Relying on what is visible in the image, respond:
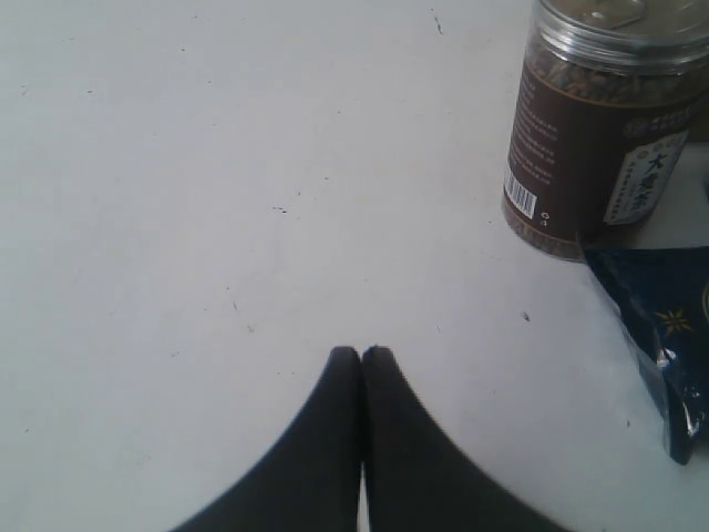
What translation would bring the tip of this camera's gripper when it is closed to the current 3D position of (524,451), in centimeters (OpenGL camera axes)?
(6.5, -5.0, -9.4)

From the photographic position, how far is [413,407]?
0.295 ft

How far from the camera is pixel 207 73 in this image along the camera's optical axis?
16.30 inches

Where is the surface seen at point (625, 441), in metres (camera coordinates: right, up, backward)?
(0.106, -0.078, -0.213)

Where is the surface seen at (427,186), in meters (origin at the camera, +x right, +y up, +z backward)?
(0.043, 0.032, -0.318)

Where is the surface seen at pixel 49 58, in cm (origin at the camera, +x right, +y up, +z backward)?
(-24.5, 14.8, -44.6)

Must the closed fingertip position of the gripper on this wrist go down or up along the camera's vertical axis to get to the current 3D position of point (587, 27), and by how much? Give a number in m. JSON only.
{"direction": "up", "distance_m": 0.108}

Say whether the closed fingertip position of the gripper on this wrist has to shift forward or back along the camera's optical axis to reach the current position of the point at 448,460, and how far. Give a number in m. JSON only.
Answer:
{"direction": "back", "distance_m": 0.045}

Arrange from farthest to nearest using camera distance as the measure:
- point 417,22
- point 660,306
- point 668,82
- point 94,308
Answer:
point 417,22 → point 94,308 → point 660,306 → point 668,82

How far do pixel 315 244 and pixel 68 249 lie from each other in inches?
5.46

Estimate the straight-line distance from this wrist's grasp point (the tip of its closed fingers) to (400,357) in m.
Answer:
0.129

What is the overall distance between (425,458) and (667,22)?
19.0cm

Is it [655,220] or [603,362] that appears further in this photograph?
[655,220]

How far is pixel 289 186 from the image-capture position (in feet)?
1.074

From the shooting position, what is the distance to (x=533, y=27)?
0.216m

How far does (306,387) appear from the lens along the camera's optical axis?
0.787ft

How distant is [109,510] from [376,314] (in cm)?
13.5

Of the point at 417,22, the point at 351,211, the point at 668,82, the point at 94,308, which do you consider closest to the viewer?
the point at 668,82

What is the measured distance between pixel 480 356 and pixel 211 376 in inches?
4.77

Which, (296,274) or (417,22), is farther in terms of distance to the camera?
(417,22)

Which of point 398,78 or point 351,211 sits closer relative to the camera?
point 351,211

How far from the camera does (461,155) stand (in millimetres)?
334

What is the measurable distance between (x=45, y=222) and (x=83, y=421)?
139 millimetres

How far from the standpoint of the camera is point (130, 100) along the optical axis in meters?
0.399

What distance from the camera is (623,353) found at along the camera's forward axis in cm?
23.9

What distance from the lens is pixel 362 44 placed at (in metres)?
0.425
